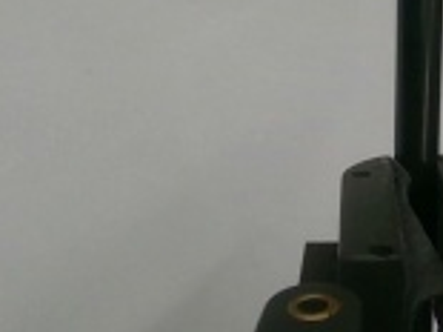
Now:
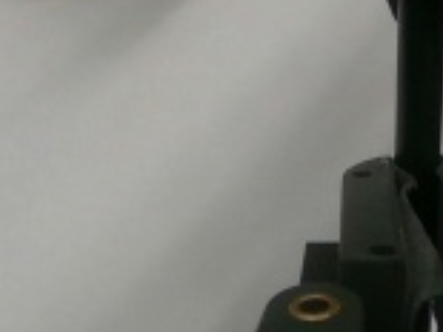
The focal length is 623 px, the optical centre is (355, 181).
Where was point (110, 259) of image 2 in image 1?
[287, 123]
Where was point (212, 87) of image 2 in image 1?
out of view
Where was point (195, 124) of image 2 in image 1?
[359, 27]
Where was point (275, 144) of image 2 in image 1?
hidden
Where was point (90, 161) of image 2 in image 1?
[269, 40]
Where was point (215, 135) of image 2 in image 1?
[376, 40]
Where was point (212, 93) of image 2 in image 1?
[374, 4]
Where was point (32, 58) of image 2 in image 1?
out of view
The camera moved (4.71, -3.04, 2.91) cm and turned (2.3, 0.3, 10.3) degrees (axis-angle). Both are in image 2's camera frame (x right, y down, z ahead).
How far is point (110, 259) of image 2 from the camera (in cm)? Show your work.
Match in image 1: (287, 123)
Lens distortion: small
Corrected for the turn = (287, 123) rotated by (-2.3, -0.3, -10.3) degrees = (277, 161)
Disparity in x = 277 - 110 = 167 px
Pixels from centre = 277 - 355 = -78 px
Depth = (focal length * move right - pixels from centre * move ahead) / disparity = (623 * 4.71 - (-78) * 2.91) / 167 = (2934.33 - (-226.98)) / 167 = 3161.31 / 167 = 18.9 cm
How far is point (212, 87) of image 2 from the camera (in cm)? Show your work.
Match in image 1: out of view, so can't triangulate
Depth ~ 23.2 cm
